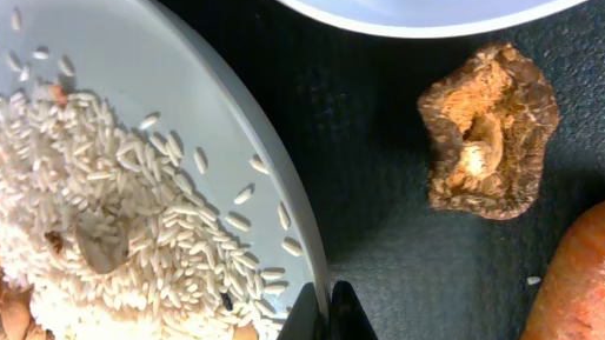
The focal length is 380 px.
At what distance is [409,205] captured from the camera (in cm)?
13.1

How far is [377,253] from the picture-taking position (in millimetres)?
143

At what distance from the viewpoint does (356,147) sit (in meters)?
0.13

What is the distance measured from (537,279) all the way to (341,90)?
9.0 cm

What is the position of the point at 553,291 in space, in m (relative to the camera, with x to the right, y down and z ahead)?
(0.070, 0.034, 0.100)

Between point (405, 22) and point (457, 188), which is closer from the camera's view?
point (405, 22)

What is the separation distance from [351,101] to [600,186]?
0.260 feet

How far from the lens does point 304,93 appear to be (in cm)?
13.4

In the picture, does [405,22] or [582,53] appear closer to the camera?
[405,22]

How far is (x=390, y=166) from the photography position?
0.425 feet

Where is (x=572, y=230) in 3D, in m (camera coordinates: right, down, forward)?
(0.074, 0.016, 0.099)

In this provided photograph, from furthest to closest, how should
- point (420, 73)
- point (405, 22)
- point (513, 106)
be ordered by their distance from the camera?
point (420, 73) → point (513, 106) → point (405, 22)

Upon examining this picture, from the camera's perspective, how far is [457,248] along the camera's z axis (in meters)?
0.13

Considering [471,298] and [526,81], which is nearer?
[526,81]

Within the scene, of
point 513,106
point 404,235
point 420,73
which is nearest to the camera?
point 513,106

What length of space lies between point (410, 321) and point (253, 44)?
0.393 feet

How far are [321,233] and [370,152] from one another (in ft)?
0.13

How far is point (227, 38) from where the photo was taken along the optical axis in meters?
0.14

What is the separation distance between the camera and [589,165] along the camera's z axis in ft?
0.34

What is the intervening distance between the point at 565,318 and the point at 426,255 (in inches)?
1.84

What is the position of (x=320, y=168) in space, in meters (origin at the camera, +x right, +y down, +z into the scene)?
(0.007, 0.000, 0.141)

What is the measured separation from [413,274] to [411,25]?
0.322 ft

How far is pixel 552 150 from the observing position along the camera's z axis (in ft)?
0.35
